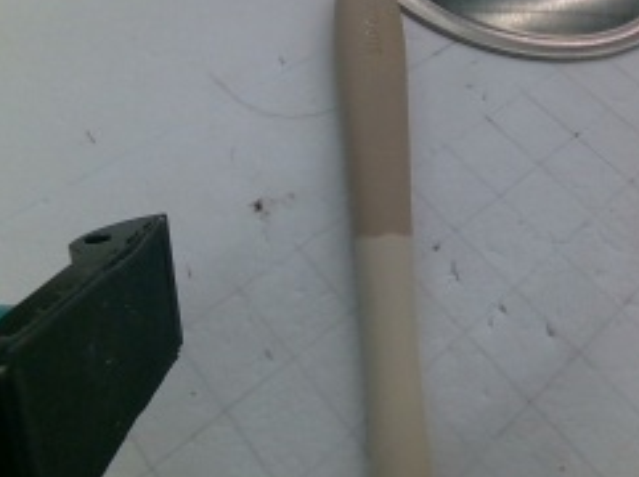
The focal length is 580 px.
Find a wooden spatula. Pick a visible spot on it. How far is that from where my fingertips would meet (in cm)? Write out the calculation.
Where the fingertips would meet: at (442, 241), depth ~ 11.2 cm
Wooden spatula: at (383, 221), depth ~ 16.2 cm
Ahead = object depth - fingertip depth = 16.2 - 11.2 = 5.0 cm
Right of the fingertips ~ -1.2 cm
Down from the fingertips ~ -0.3 cm
Straight-line distance = sqrt(ahead**2 + right**2 + down**2) = sqrt(5.0**2 + (-1.2)**2 + (-0.3)**2) = 5.2 cm
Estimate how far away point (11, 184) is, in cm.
15.9
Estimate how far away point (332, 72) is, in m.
0.195
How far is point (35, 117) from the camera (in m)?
0.172
